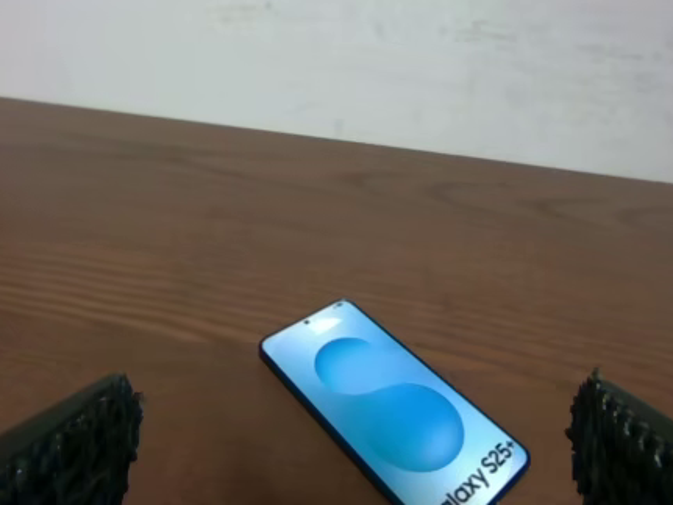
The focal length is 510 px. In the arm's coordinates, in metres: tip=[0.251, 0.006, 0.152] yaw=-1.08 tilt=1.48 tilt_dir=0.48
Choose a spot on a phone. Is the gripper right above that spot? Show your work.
Phone: at (434, 452)
Spot straight below the gripper: below the image
Error right in the image ~ 0.057 m
Error up in the image ~ 0.099 m
Image right, in the arm's axes = (cos(yaw), sin(yaw)) = (cos(-1.08), sin(-1.08)) = (0.471, -0.882)
Image up, in the arm's axes = (-sin(yaw), cos(yaw)) = (0.882, 0.471)
Move = error right * image right + error up * image up = 0.057 * (0.471, -0.882) + 0.099 * (0.882, 0.471) = (0.114, -0.004) m
Goal = tip + move = (0.251, 0.006) + (0.114, -0.004) = (0.365, 0.002) m
Distance to move = sqrt(0.114**2 + (-0.004)**2) = 0.114 m
Lined up (within 0.02 m)? 0.114 >= 0.02, so no
